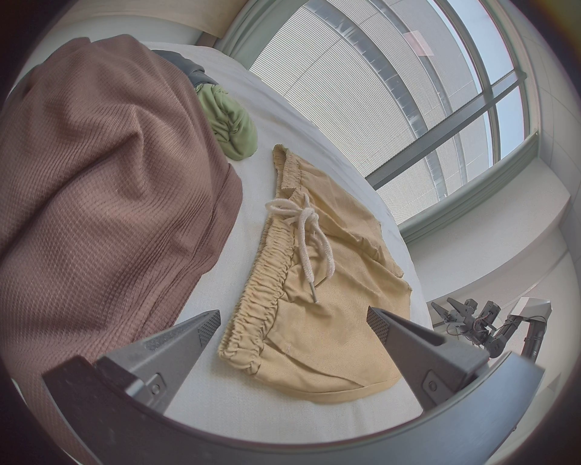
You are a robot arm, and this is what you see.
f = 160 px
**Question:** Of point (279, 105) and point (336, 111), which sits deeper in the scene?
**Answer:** point (336, 111)

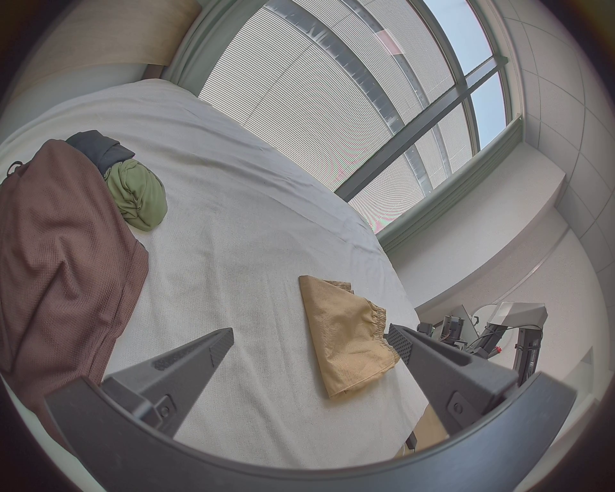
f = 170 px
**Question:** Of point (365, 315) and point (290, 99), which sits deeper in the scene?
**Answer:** point (290, 99)

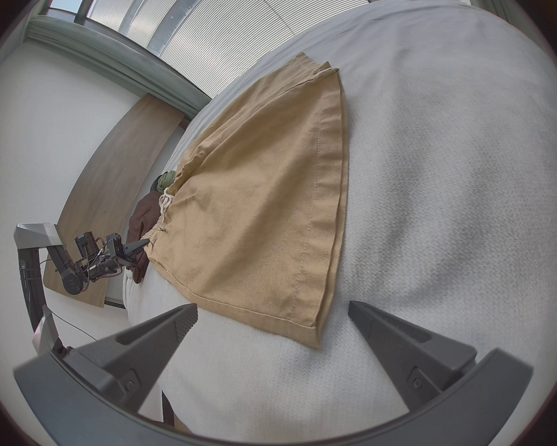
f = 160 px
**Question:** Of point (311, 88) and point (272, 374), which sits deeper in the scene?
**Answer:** point (311, 88)

